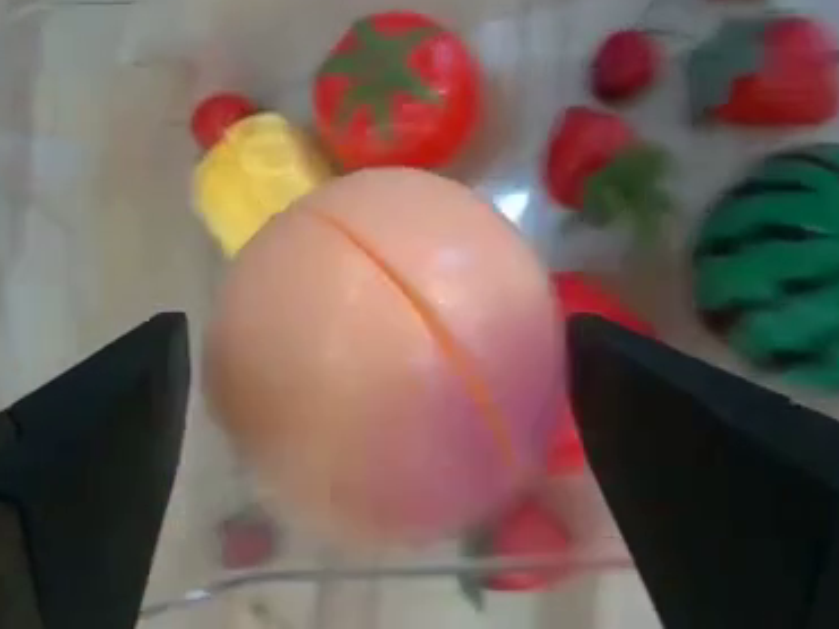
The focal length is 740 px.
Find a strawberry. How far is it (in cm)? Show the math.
Location: (765, 75)
Edge pixels: (764, 16), (764, 125)
Size in the image = 125 - 16 = 109 px
Actual size ≈ 3.1 cm
Distance = focal length * actual size / size in the image = 740 * 3.1 / 109 = 21.0 cm
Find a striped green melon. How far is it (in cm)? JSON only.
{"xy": [835, 265], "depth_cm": 16.6}
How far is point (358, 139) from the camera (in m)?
0.227
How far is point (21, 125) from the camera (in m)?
0.350
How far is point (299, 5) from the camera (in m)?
0.295
